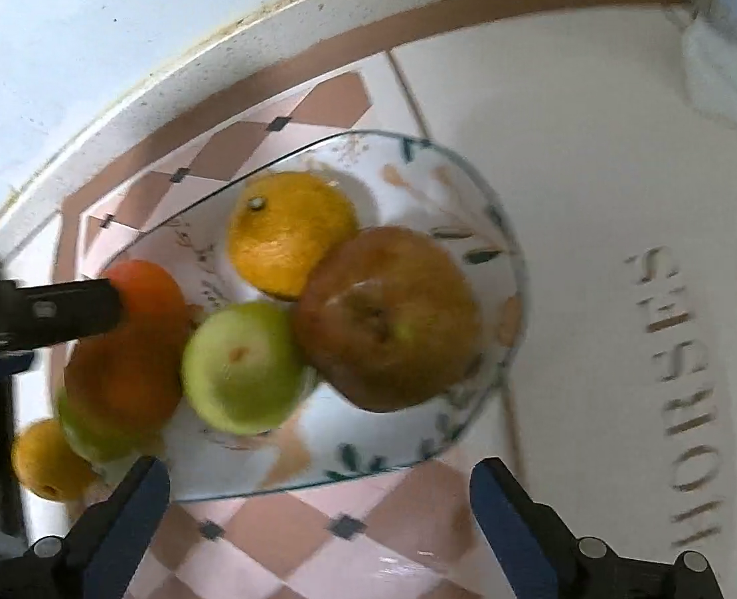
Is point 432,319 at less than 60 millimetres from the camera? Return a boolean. False
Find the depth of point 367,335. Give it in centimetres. 12.4 centimetres.
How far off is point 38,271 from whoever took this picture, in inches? 12.4 inches.
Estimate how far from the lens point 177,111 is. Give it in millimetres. 277 millimetres.
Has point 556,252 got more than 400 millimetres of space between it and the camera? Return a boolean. False
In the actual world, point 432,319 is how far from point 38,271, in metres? 0.401 metres.
